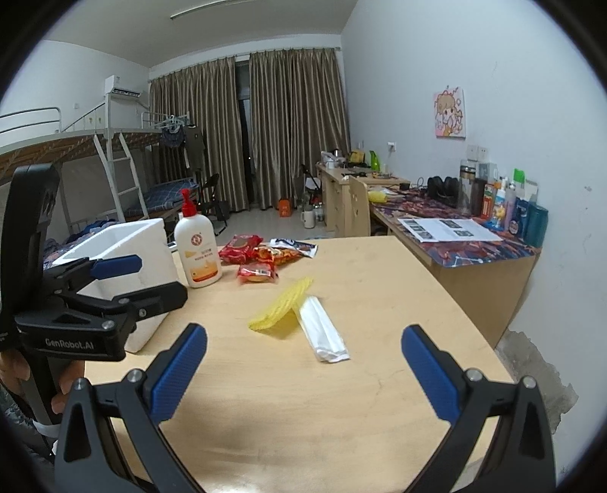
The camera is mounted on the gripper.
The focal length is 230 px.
### How far is the spot at 390,418 from where the picture was taken? Reply in plain English.
Somewhere near 19.2 centimeters.

### Let me know the depth of the spot at 181,251. Reply in plain English.
It's 39.7 centimeters away.

### From where this photo was taken, how far away is the spot at 469,173? Reply in plain English.
It's about 73.4 centimeters away.

### What is the depth value of the spot at 252,402? Reply in plain English.
22.2 centimeters, roughly.

### Which has the larger depth value, the spot at 168,277 or the spot at 420,146? Reply in plain English.
The spot at 420,146 is further away.

### How far does the spot at 264,156 lie from the point of view of this shot? Reply in plain English.
Around 333.7 centimeters.

### What is the distance between the spot at 168,277 and the spot at 390,418, measured point to point? Reply in plain English.
~40.2 centimeters

